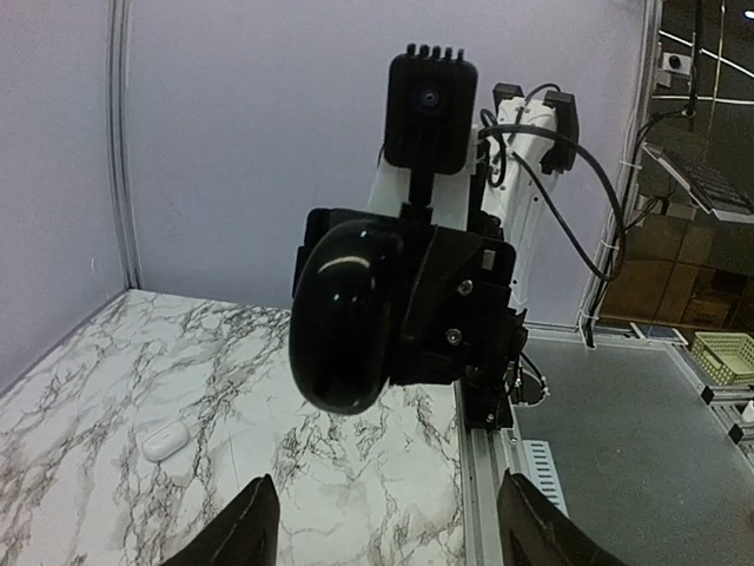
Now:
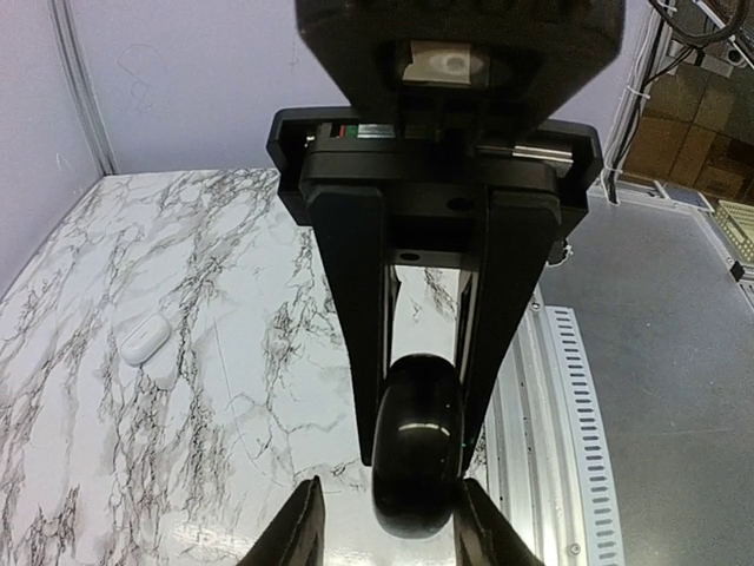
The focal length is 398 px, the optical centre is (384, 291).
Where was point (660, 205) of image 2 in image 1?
[634, 345]
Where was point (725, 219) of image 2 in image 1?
[701, 349]
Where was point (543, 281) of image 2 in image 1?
[520, 420]
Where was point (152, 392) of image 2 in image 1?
[168, 486]
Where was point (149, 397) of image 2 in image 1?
[164, 490]
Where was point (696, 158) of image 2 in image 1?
[682, 294]
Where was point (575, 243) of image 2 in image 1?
[553, 386]
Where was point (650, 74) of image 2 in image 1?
[621, 228]
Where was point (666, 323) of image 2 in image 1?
[635, 449]
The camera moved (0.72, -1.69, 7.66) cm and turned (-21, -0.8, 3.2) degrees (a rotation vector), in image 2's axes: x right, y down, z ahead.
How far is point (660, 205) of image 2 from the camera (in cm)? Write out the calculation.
Same point in image 1: (634, 345)
Lens distortion: too large to triangulate
Depth ≈ 63.3 cm
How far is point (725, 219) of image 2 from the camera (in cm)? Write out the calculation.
Same point in image 1: (701, 349)
Lens distortion: too large to triangulate
Depth ≈ 75.2 cm
